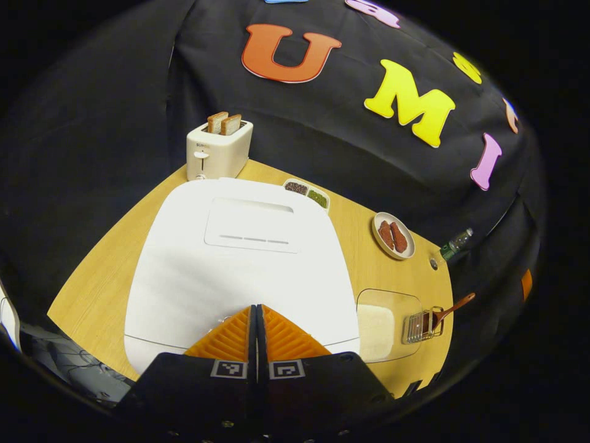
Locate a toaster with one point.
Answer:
(218, 151)

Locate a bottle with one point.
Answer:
(454, 244)

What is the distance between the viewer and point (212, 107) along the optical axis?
54.1 cm

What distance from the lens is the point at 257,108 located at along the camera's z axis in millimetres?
547

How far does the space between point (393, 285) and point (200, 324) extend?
1.594 feet

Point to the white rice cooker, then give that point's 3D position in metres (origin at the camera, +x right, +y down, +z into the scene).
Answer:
(239, 258), at (-0.052, 0.040, 0.176)

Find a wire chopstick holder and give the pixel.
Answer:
[419, 327]

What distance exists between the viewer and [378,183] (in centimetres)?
69.3

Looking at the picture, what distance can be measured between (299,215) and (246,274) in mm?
109

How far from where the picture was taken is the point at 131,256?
0.273 m

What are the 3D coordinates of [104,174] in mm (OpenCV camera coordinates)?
(-676, -206, 438)

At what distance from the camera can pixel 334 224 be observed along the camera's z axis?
1.737 feet

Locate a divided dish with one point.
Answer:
[308,192]

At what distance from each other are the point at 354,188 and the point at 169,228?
2.236 ft

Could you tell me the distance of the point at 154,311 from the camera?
4.39 inches

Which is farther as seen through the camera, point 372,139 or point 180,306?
point 372,139

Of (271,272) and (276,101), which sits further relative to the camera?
(276,101)

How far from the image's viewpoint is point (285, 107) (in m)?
0.543

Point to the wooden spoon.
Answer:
(466, 299)

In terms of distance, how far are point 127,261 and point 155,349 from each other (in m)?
0.274

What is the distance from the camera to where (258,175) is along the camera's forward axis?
56.6cm

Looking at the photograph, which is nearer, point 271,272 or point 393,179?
point 271,272

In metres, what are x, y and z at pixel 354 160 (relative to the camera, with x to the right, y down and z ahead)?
(0.218, -0.244, 0.650)
